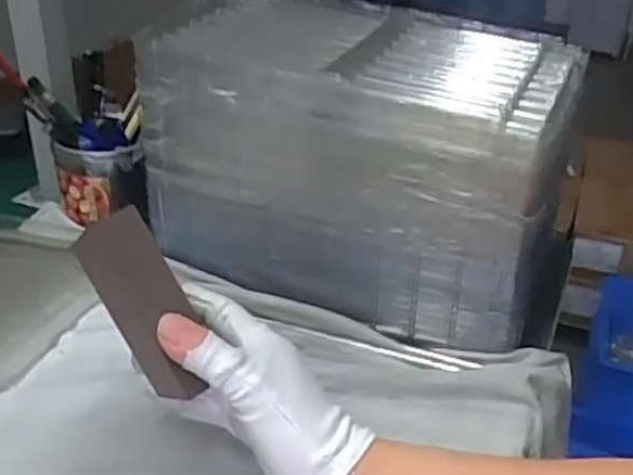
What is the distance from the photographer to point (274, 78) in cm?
48.3

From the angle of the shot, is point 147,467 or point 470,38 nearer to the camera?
point 147,467

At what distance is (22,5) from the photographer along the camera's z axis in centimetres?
62.1

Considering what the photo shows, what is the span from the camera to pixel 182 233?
0.569m

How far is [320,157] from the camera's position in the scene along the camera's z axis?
19.37 inches

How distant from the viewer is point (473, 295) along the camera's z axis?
19.61 inches

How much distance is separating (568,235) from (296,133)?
1286mm

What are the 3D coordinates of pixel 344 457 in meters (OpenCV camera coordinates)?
(0.013, 0.107, 0.370)

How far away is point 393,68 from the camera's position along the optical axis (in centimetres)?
50.8

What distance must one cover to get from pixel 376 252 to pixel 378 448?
0.162 meters

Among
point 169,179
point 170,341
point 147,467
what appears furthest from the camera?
point 169,179

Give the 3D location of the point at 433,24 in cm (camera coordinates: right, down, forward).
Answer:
(8.7, -15.8, 57.5)

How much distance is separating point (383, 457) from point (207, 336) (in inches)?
4.12

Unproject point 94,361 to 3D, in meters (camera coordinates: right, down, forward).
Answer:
(-0.146, 0.082, 0.516)

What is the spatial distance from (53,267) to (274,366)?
257 millimetres

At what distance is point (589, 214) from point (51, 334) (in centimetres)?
136.5

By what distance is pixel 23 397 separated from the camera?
0.483 metres

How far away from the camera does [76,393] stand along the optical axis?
0.487 metres

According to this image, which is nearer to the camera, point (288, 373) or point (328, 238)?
point (288, 373)

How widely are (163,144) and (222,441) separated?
209 millimetres

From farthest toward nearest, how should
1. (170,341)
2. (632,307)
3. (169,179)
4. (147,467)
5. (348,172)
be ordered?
1. (632,307)
2. (169,179)
3. (348,172)
4. (147,467)
5. (170,341)

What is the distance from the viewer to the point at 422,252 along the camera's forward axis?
1.626ft

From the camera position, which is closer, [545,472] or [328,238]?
[545,472]
